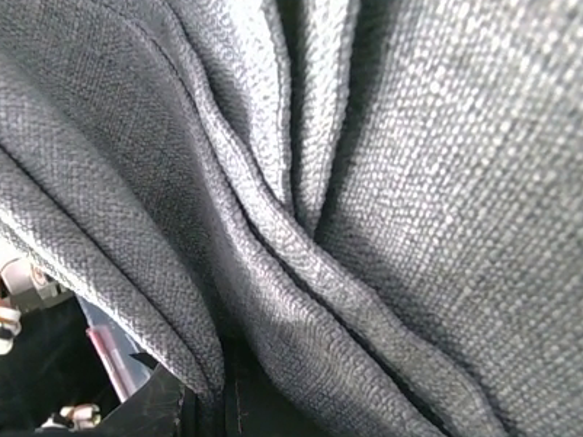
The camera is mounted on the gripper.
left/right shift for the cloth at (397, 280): 0.027 metres right
